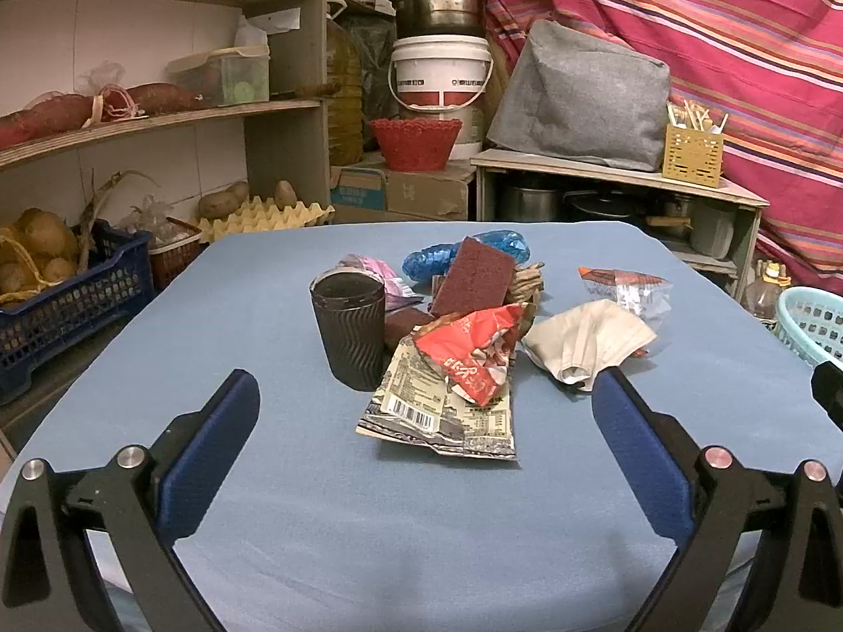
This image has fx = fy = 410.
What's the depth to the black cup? 30.9 cm
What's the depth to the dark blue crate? 46.1 cm
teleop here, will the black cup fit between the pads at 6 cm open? Yes
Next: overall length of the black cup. 9.6 cm
